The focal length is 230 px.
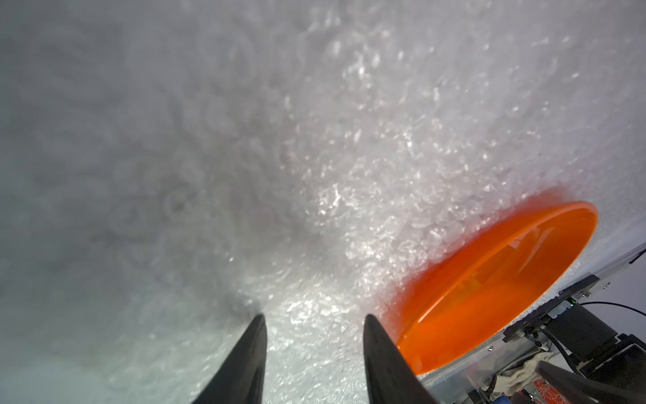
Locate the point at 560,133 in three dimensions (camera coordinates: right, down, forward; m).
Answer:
(0.112, -0.029, 0.105)

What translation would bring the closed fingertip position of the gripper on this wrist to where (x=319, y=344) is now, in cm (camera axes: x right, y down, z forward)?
(0.0, 2.8, 3.5)

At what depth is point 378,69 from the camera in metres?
0.060

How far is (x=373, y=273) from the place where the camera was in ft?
0.365

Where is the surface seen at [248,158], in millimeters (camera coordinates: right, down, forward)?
(-19, -10, 60)

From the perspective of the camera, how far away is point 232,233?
0.071 meters

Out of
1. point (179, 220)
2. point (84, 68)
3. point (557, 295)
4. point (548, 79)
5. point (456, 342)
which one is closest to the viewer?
point (84, 68)

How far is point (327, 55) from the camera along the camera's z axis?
5.4cm

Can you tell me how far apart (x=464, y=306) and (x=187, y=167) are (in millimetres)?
228

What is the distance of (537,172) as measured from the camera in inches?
4.56

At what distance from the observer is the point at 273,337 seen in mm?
109

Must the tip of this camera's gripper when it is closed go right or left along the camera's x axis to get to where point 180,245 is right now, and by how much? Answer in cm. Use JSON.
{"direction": "left", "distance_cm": 4.1}

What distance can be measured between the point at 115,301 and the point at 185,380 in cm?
5.9

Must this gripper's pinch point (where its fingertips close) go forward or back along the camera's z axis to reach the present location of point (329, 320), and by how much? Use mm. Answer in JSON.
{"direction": "forward", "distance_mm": 25}

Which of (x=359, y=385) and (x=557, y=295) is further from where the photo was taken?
(x=557, y=295)

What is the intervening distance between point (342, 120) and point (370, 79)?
0.012 meters

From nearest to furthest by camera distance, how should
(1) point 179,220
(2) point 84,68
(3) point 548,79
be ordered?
1. (2) point 84,68
2. (1) point 179,220
3. (3) point 548,79

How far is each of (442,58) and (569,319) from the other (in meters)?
0.538

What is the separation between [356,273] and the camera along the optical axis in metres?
0.106

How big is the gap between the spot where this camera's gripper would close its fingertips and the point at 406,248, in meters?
0.053

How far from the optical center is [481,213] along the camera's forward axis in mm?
118

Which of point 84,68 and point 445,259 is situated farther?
point 445,259

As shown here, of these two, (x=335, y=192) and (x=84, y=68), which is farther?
(x=335, y=192)

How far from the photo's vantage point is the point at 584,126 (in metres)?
0.109

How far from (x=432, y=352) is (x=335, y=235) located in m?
0.169

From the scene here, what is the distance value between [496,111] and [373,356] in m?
0.094

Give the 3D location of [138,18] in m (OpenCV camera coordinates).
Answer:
(-0.032, -0.030, 0.040)
